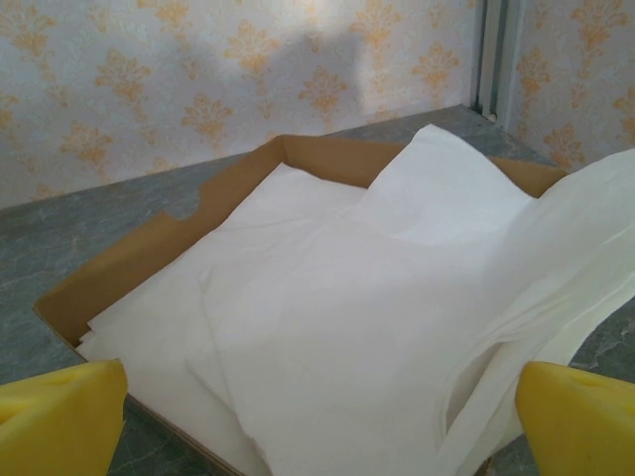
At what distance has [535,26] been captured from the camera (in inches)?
15.94

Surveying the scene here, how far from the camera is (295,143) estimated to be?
0.32m

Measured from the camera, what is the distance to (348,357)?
0.18 m

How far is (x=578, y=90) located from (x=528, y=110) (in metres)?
0.08

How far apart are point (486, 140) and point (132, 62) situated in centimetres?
37.9

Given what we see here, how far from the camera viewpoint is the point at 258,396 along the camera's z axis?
0.17 meters

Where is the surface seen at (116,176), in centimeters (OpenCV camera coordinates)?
(-25.3, -7.2, 47.5)

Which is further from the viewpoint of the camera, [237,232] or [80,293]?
[237,232]

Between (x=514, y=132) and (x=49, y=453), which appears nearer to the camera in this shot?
(x=49, y=453)

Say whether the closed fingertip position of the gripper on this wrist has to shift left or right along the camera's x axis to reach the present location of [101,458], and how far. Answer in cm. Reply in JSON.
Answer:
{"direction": "left", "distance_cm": 4.8}

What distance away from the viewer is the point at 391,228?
250mm

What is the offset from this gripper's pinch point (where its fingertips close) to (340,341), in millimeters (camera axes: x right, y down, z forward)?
(9, 17, 95)

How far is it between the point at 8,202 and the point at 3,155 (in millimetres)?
63

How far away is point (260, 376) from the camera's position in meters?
0.18

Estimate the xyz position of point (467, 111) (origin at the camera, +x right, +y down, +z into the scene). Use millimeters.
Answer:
(168, -142, 443)

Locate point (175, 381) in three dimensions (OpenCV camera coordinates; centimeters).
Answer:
(-7.2, 7.2, 19.0)

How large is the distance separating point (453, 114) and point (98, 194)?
40.7 cm

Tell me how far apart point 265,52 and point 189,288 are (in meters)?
0.31

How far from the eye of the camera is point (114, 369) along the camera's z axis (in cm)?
8.8

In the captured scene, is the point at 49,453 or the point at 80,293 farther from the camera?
the point at 80,293

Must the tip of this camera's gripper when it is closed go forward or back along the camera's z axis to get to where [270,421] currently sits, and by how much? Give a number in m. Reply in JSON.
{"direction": "forward", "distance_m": 0.065}

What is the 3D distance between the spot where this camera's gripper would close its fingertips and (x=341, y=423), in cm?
7.6

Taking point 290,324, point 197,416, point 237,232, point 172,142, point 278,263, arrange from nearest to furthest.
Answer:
point 197,416 < point 290,324 < point 278,263 < point 237,232 < point 172,142

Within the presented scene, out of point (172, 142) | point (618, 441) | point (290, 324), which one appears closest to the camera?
point (618, 441)

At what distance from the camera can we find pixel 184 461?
0.588 ft

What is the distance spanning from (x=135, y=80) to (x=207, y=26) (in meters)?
0.10

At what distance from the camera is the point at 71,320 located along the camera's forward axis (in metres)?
0.21
